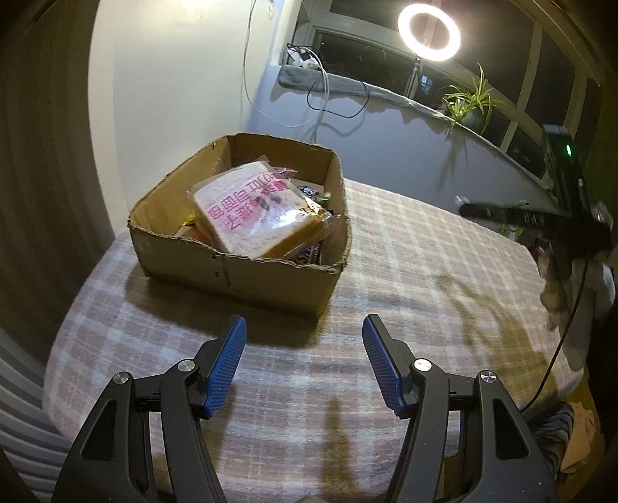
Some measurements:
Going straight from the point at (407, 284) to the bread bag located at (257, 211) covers eighteen centimetres.
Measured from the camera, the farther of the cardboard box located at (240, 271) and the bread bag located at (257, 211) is the bread bag.
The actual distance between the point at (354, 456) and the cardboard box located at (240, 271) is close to fifteen centimetres.
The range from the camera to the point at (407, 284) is twenty-five centimetres.
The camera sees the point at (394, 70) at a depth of eighty-one centimetres.
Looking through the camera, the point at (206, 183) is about twenty-one centimetres away.
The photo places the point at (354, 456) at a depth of eleven centimetres.
